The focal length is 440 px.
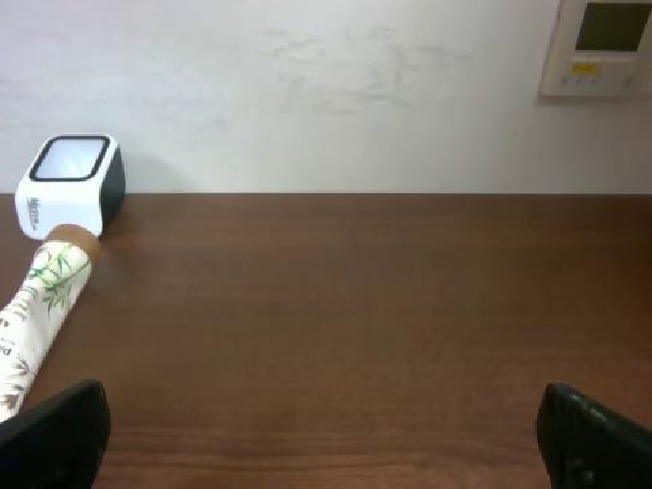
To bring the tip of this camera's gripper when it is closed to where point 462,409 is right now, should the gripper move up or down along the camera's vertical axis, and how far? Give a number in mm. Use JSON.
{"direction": "down", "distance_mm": 81}

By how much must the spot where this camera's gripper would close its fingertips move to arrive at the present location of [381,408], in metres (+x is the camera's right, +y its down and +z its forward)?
(0.039, 0.079, 0.211)

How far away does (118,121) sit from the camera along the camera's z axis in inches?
22.62

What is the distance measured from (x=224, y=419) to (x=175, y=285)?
0.17 meters

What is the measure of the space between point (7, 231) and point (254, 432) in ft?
1.38

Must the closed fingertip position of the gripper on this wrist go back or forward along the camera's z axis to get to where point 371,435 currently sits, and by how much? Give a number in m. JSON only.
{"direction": "forward", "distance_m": 0.192}

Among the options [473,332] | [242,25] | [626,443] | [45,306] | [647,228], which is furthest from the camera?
[647,228]

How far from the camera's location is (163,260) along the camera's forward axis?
464 mm

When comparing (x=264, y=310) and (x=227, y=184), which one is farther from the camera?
(x=227, y=184)

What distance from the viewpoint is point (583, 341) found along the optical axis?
1.231 feet

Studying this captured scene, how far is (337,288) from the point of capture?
43.0cm

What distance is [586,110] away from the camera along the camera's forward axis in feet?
2.01

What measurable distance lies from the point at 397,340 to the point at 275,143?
1.136 feet

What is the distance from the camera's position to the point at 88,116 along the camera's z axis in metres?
0.57

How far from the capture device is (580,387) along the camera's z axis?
33.0 cm

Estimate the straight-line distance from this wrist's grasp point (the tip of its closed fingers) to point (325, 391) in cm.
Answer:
23.3

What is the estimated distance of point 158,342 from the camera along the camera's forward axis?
35.5 centimetres

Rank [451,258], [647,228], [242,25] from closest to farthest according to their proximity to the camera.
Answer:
[451,258]
[242,25]
[647,228]

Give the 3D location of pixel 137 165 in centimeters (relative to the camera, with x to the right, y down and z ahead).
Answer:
(-26.0, -11.0, 60.5)

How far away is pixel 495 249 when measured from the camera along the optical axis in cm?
51.2

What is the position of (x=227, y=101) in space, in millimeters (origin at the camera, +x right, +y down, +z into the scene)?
(-129, -187, 573)

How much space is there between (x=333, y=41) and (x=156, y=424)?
1.538 ft

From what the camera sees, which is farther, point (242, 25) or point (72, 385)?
point (242, 25)

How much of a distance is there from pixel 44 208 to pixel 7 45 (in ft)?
0.72

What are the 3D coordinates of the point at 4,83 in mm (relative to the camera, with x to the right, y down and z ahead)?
(-403, -202, 541)

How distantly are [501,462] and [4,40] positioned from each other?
0.67 meters

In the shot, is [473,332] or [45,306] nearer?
[45,306]
